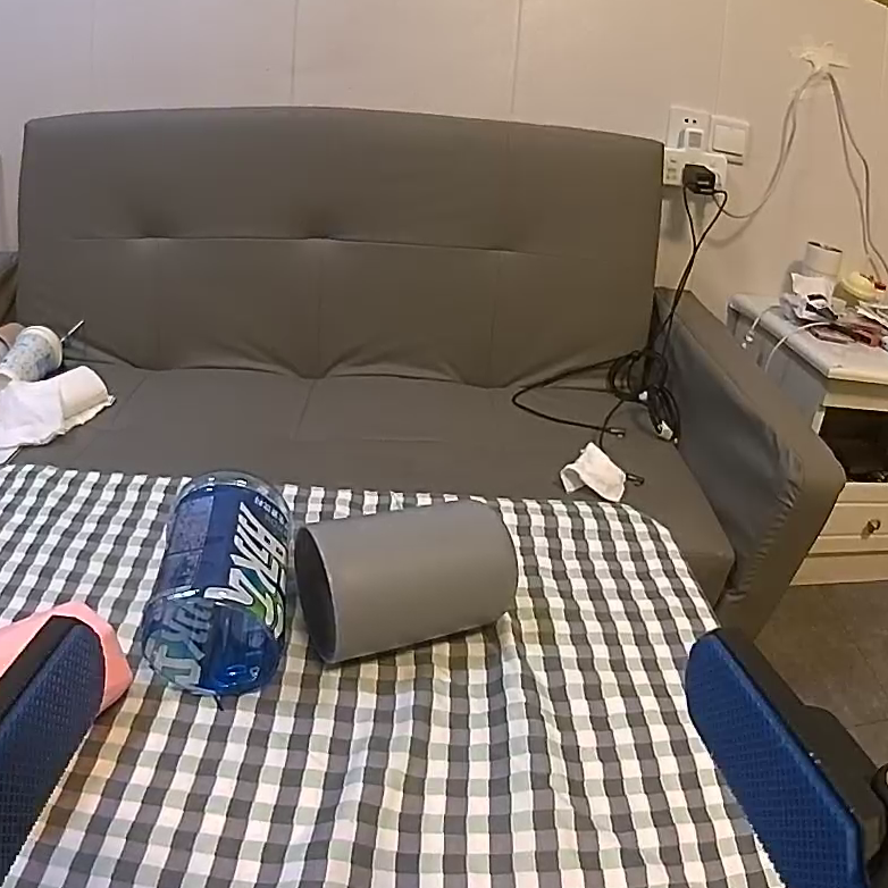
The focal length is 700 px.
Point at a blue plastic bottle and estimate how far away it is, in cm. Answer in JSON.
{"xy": [218, 611], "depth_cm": 29.3}
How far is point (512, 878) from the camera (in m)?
0.24
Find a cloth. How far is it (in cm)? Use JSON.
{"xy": [484, 852], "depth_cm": 25.1}
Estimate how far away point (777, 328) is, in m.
1.14
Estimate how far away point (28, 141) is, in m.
1.11
